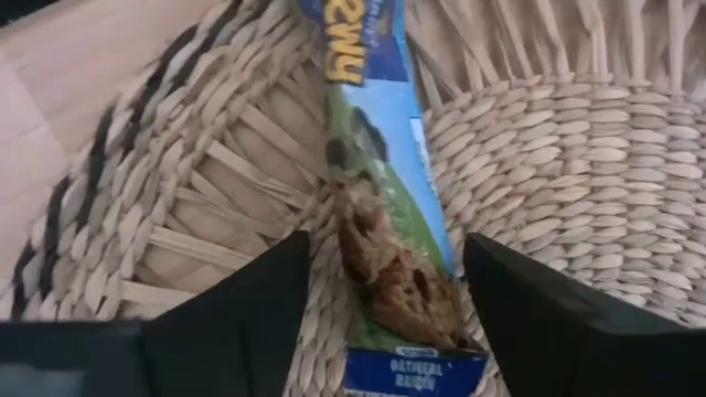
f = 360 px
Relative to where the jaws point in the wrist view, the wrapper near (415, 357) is 0.6 in down.
